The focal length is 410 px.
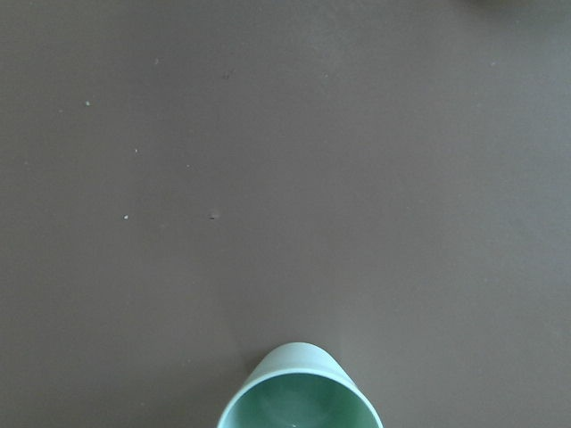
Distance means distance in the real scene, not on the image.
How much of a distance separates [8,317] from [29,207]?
75mm

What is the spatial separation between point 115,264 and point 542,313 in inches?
10.99

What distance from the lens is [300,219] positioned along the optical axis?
10.67 inches

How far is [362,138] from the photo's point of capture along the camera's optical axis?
10.71 inches

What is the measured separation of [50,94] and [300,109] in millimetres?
169

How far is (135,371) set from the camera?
270 millimetres

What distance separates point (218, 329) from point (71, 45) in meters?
0.216

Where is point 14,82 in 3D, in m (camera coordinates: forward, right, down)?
(0.280, -0.185, -0.089)

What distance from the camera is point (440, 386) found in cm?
26.4

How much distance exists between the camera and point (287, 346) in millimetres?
255

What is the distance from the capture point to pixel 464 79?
27.2 cm

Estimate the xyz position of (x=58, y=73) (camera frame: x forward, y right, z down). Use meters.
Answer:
(0.279, -0.155, -0.095)

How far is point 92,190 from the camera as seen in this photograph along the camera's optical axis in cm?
27.5

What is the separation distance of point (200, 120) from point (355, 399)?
19.4 cm

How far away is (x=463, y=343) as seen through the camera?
26.5cm

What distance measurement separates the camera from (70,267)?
274 millimetres

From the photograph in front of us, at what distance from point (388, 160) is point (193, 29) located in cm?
15.8

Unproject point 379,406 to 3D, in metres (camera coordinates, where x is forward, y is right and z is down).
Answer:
(0.265, 0.060, 0.124)
